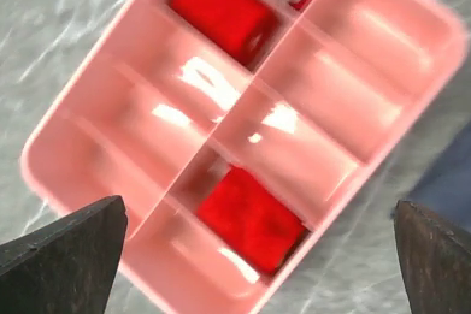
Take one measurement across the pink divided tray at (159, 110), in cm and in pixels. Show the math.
True size ≈ 23.4 cm
Edge pixels: (120, 11), (351, 197)
Size in pixels = √((351 − 120)² + (197 − 11)²) = 297 px
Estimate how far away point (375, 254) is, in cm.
42.0
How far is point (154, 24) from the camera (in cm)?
41.7
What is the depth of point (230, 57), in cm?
39.5
